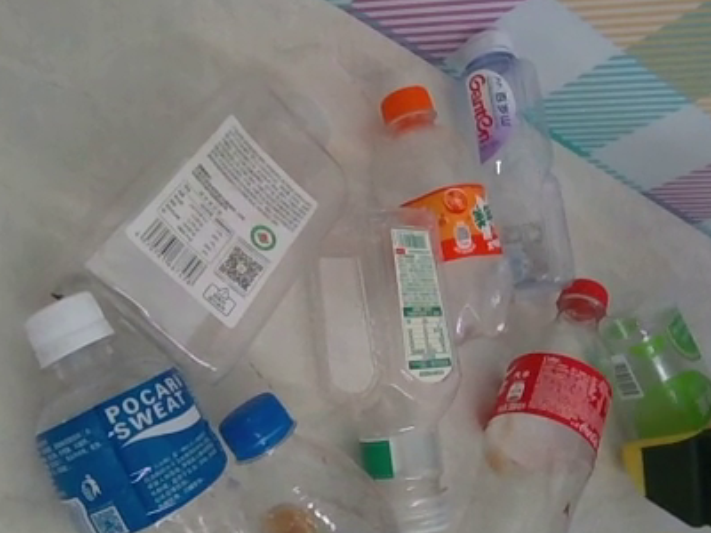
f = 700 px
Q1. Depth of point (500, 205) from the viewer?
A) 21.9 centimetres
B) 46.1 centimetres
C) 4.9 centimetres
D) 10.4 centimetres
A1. B

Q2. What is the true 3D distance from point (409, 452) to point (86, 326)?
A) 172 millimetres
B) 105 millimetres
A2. A

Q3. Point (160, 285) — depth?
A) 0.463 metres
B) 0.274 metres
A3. B

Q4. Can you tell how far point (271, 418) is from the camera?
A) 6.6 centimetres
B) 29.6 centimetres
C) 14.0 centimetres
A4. B

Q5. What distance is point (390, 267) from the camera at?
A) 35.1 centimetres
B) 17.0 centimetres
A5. A

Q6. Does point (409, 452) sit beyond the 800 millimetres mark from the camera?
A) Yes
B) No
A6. B

